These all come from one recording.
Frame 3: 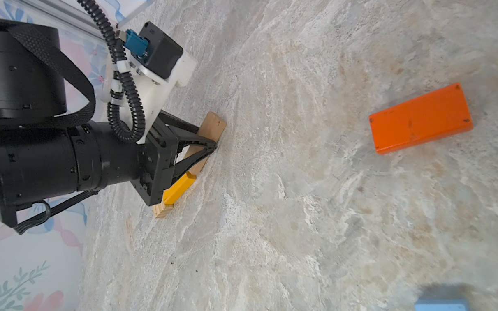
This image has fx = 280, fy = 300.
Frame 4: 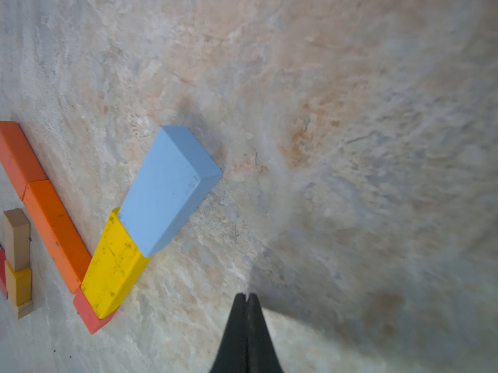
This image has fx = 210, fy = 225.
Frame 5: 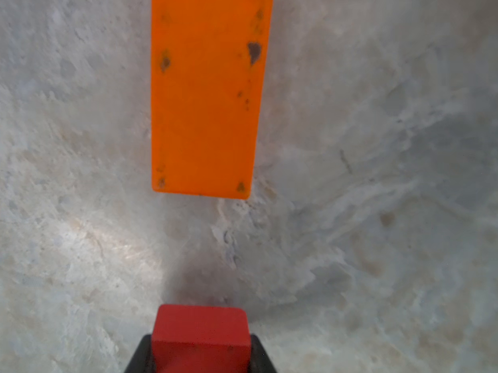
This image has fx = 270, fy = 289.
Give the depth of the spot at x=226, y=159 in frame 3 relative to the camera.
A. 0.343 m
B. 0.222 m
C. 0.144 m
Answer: A
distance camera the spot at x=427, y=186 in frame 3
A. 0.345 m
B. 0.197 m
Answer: B
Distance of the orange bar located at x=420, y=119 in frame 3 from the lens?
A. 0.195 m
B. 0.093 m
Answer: A
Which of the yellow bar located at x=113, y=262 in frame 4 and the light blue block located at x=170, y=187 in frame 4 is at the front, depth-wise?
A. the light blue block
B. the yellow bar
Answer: A
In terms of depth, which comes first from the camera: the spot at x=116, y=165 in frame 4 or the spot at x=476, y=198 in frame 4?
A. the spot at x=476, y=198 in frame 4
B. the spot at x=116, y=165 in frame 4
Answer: A
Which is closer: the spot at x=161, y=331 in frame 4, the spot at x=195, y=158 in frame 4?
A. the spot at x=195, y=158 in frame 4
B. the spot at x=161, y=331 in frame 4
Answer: A
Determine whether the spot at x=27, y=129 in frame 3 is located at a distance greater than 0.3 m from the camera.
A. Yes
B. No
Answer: B
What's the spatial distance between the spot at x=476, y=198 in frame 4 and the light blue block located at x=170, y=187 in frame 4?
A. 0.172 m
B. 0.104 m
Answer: B
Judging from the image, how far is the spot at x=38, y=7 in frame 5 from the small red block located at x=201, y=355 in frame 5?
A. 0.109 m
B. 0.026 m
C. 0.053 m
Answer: A
